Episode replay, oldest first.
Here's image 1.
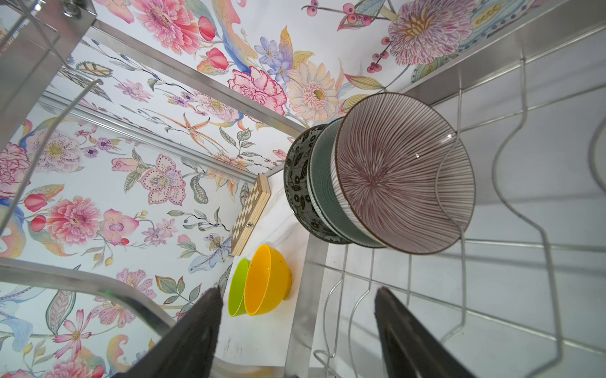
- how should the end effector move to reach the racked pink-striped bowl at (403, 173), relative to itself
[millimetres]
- Roughly 101 mm to the right, 5 mm up and 111 mm forward.
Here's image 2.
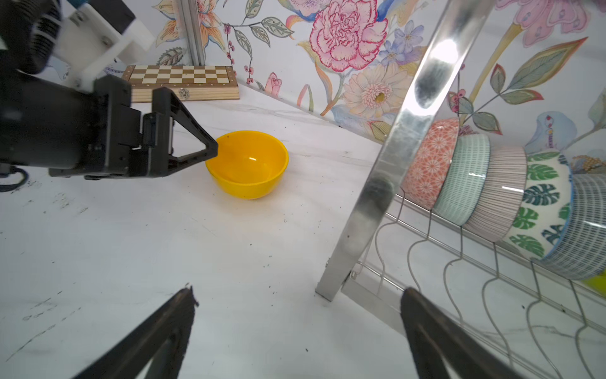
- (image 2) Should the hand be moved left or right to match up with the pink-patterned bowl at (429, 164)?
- Easy: right.
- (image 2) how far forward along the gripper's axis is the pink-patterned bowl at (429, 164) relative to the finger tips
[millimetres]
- Around 163 mm to go.
